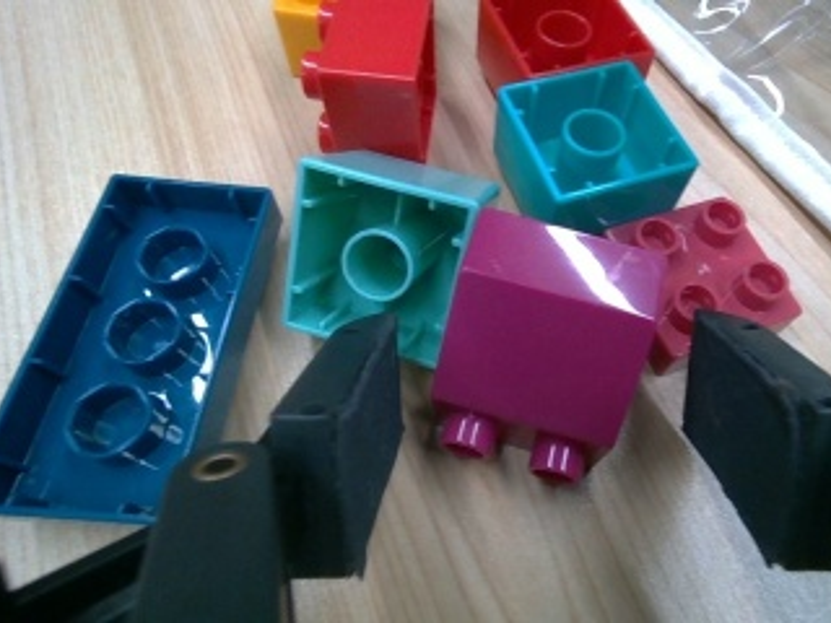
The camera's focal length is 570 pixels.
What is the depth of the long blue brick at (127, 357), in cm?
9.8
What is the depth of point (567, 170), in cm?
11.8
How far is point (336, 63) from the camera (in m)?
0.107
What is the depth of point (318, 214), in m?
0.102
